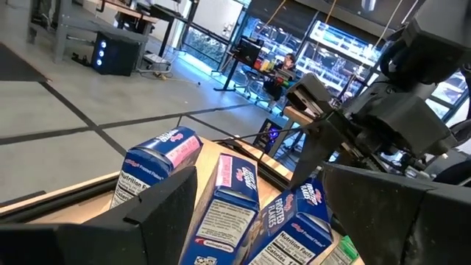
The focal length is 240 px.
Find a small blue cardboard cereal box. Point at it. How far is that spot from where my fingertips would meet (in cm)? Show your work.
Where the fingertips would meet: pixel (260, 175), depth ~ 11.0 cm
Small blue cardboard cereal box: pixel (165, 154), depth ~ 19.5 cm
Ahead = object depth - fingertip depth = 19.5 - 11.0 = 8.5 cm
Right of the fingertips ~ -6.9 cm
Down from the fingertips ~ -0.3 cm
Distance = sqrt(ahead**2 + right**2 + down**2) = sqrt(8.5**2 + (-6.9)**2 + (-0.3)**2) = 11.0 cm
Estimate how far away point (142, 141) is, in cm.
184.7
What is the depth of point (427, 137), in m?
0.21
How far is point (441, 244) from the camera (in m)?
0.05
